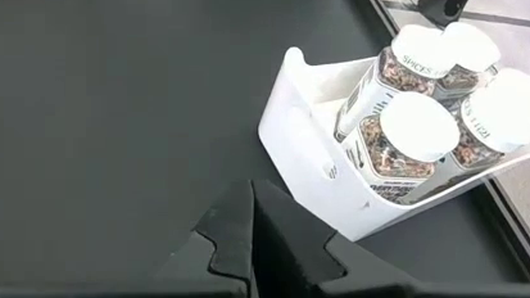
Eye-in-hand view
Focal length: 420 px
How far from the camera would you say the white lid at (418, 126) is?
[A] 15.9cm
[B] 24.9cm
[B] 24.9cm
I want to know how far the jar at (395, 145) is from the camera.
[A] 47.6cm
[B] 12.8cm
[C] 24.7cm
[C] 24.7cm
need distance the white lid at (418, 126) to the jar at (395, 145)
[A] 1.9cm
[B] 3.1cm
[A] 1.9cm
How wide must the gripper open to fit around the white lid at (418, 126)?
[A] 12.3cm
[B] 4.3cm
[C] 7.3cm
[B] 4.3cm
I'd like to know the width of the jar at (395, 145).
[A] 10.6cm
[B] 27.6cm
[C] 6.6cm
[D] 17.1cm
[C] 6.6cm
